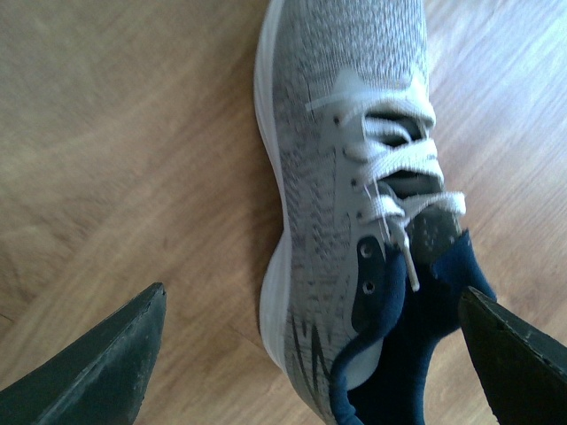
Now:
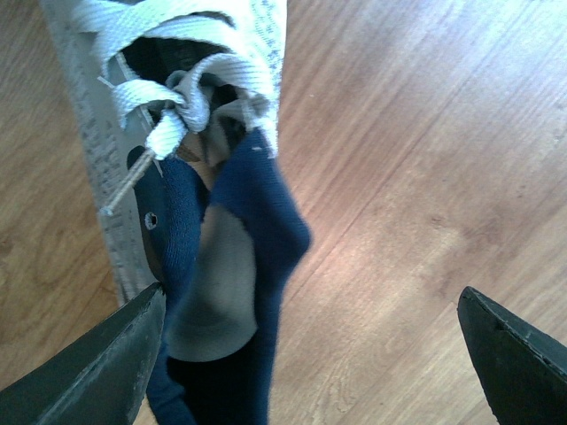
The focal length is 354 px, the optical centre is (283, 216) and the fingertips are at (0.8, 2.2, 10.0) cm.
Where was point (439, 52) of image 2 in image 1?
[504, 163]
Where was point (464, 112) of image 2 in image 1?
[518, 206]
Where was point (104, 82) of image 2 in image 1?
[367, 192]
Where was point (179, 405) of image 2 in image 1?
[356, 419]
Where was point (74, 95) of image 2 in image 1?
[315, 188]
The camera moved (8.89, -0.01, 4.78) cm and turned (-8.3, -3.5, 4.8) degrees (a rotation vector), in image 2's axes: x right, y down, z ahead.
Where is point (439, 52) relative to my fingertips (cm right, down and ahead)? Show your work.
Same point in image 1: (504, 163)
Lens distortion: small
Without the rotation = (504, 163) rotated by (8.3, 3.5, -4.8) degrees = (537, 84)
Disparity in x = 537 − 439 = 98 px
Pixels from centre = 537 − 283 = 254 px
Depth = (focal length × move right − pixels from centre × move ahead) / disparity = (354 × 8.89 − 254 × 4.78) / 98 = (3147.06 − 1214.12) / 98 = 1932.94 / 98 = 19.7 cm
Right of the camera = (x − centre x) × depth / focal length = (439 − 283) × 19.7 / 354 = 8.7 cm
Down from the camera = (y − centre y) × depth / focal length = (52 − 216) × 19.7 / 354 = -9.1 cm
Offset = (right, down, depth) − fingertips = (8.7, -9.1, 19.7) − (0.8, 2.2, 10.0) = (7.9, -11.3, 9.7) cm
Between the fingers? no
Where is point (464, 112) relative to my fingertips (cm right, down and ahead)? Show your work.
Same point in image 1: (518, 206)
Lens distortion: small
Without the rotation = (518, 206) rotated by (8.3, 3.5, -4.8) degrees = (552, 130)
Disparity in x = 552 − 464 = 88 px
Pixels from centre = 552 − 283 = 269 px
Depth = (focal length × move right − pixels from centre × move ahead) / disparity = (354 × 8.89 − 269 × 4.78) / 88 = (3147.06 − 1285.82) / 88 = 1861.24 / 88 = 21.2 cm
Right of the camera ≈ 11.0 cm
Down from the camera ≈ -6.3 cm
Offset = (right, down, depth) − fingertips = (11.0, -6.3, 21.2) − (0.8, 2.2, 10.0) = (10.2, -8.5, 11.2) cm
Between the fingers? no
